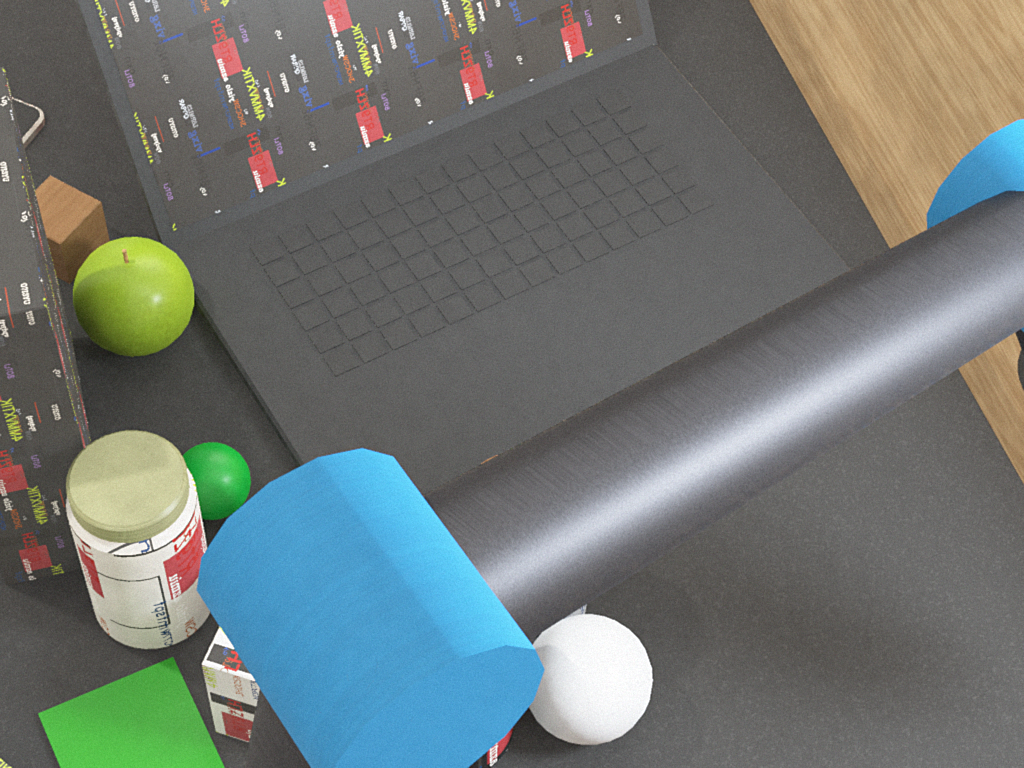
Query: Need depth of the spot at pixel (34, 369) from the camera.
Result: Roughly 103.5 cm from the viewpoint.
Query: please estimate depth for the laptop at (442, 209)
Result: It's about 132.2 cm away.
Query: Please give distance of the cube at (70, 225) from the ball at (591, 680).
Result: 43.5 cm or so.
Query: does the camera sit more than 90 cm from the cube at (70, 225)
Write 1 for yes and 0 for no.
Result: 1
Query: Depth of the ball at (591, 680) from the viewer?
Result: Somewhere near 107.8 cm.
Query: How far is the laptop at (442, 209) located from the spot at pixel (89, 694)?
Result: Straight line: 37.5 cm.
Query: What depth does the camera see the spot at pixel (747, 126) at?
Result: Its depth is about 138.4 cm.
